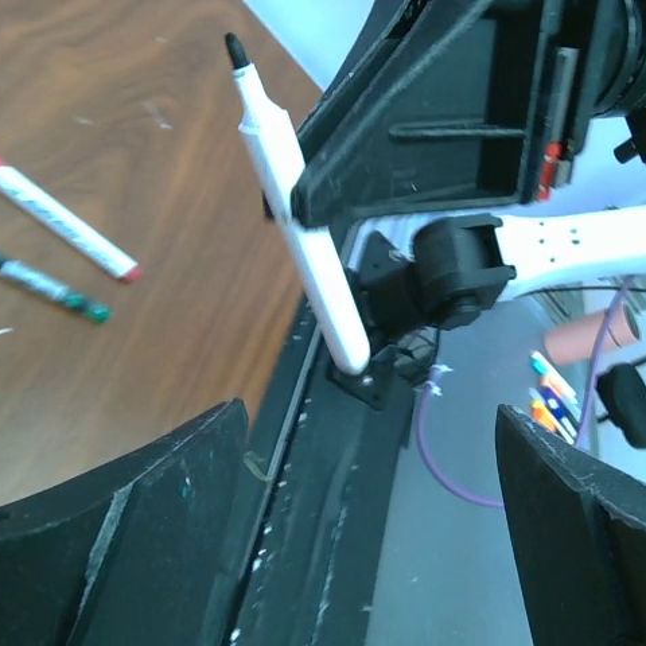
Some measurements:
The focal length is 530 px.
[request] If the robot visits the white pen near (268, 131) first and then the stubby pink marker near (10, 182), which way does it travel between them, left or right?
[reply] left
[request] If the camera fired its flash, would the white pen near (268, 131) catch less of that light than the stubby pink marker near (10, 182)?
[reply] no
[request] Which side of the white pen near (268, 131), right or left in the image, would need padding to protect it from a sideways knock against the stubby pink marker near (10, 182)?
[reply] left
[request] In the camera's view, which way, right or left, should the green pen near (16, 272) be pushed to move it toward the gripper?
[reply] right
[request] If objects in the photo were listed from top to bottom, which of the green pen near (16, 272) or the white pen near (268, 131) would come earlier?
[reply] the white pen
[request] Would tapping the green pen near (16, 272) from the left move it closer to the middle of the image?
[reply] yes
